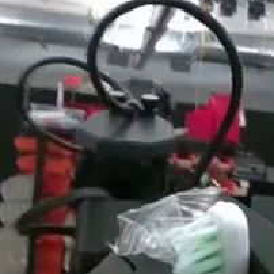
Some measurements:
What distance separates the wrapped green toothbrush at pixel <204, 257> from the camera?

That's 0.08m.

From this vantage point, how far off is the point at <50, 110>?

Maybe 2.73m.

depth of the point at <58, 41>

4.86m or so.

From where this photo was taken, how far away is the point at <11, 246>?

Its depth is about 2.78m.

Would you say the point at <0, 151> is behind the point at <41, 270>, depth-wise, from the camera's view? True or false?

true

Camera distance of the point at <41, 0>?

Roughly 4.42m.

